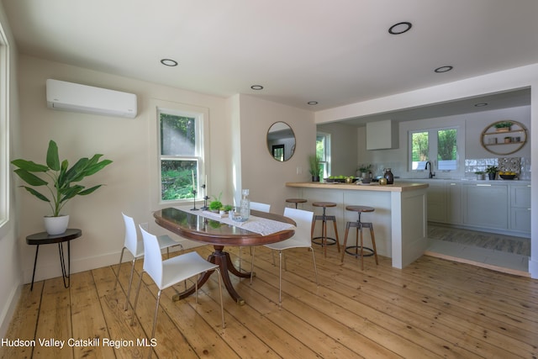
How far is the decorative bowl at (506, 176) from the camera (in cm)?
454.7
